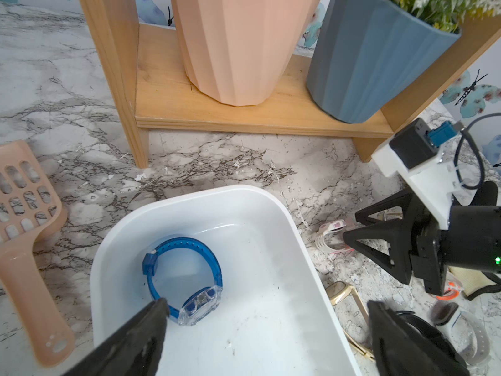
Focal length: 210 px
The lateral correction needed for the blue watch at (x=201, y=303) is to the left.
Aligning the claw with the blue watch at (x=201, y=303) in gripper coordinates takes 0.054 m left and 0.070 m down.
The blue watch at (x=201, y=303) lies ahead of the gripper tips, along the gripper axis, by 0.056 m.
